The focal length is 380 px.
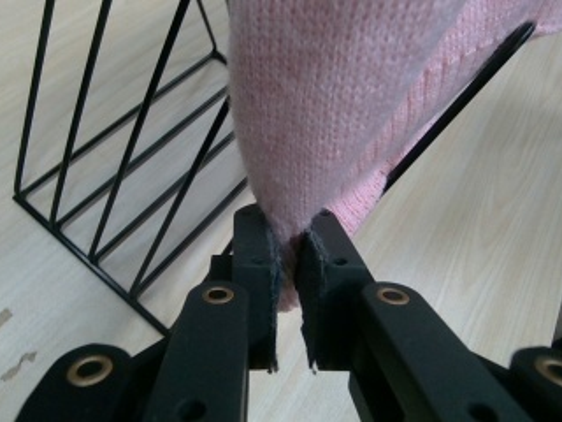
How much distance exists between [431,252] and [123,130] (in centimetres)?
24.2

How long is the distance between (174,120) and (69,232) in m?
0.11

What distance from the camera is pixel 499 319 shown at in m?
0.28

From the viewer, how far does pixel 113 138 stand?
260 millimetres

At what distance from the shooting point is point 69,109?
0.26 metres

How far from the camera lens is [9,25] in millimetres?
277

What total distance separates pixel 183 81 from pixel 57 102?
95mm

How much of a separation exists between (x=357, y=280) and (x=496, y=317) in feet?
0.83

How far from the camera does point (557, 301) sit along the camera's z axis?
0.30m

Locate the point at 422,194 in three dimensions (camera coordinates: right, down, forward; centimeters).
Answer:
(11.1, -1.3, 31.4)

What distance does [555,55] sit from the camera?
45.7 cm

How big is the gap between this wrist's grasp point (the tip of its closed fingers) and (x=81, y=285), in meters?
0.15

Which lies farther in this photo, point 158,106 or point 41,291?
point 158,106

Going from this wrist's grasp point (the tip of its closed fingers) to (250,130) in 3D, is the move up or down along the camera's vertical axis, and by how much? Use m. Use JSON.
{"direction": "up", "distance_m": 0.025}

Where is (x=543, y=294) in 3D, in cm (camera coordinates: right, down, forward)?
(19.7, 6.3, 30.4)

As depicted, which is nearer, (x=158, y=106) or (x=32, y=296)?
(x=32, y=296)

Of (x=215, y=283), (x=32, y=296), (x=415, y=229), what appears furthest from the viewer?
(x=415, y=229)

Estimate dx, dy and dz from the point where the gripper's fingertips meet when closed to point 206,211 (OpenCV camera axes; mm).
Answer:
(-51, -7, 142)

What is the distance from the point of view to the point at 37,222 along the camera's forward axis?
22.0cm

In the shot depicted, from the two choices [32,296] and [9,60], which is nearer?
[32,296]

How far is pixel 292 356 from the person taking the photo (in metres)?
0.23

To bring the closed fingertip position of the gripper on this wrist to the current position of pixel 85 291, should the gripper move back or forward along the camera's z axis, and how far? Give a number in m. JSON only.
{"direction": "forward", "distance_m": 0.097}

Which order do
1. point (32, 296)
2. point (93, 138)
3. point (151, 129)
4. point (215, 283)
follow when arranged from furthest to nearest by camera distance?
point (151, 129) > point (93, 138) > point (32, 296) > point (215, 283)

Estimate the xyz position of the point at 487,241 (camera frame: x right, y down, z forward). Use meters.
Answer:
(0.160, 0.024, 0.311)

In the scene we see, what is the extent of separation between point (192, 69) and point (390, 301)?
11.13 inches

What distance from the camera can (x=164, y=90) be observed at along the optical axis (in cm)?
28.9
